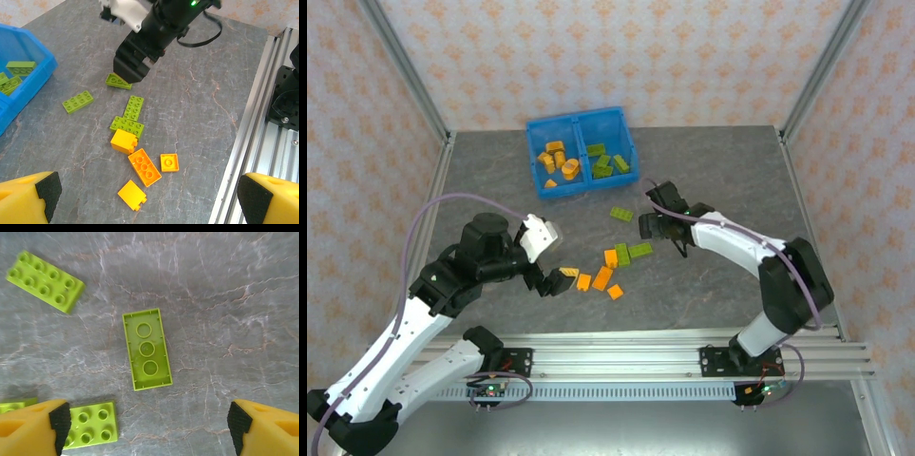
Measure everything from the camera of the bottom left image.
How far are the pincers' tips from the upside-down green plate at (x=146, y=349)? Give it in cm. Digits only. 7.3
